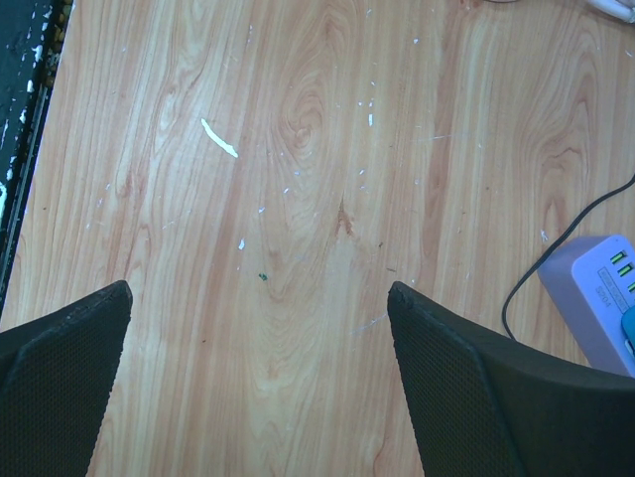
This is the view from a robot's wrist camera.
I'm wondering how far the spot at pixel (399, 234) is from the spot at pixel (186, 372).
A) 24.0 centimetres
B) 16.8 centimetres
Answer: B
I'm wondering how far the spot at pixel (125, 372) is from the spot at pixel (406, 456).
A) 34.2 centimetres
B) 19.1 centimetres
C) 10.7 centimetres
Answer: B
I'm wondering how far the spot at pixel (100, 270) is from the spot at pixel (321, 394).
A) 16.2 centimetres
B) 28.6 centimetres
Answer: A
